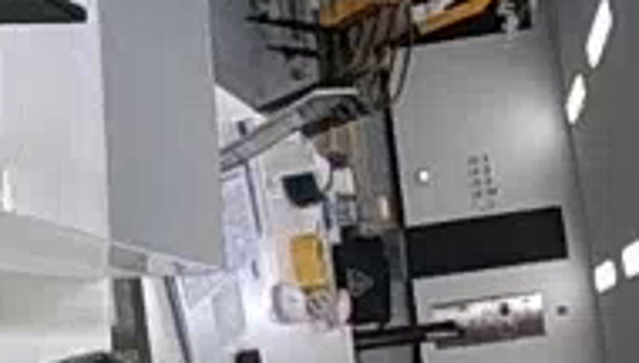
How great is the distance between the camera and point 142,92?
22.78 inches

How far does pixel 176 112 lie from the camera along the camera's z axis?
0.57 meters

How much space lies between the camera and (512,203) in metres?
8.44

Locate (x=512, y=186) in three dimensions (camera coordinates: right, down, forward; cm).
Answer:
(230.4, 5.8, 849.1)

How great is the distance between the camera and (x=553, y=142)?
8.47 m

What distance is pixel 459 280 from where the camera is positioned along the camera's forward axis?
8.35m

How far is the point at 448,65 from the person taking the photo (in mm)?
8824

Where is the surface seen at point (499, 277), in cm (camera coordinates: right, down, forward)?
(209.6, 111.3, 826.0)

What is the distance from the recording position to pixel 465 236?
27.698ft

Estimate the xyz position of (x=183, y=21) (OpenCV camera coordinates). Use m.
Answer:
(-0.100, -0.119, 0.577)

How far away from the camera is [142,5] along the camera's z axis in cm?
59.2

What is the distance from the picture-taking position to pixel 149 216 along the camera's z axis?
56.4 cm
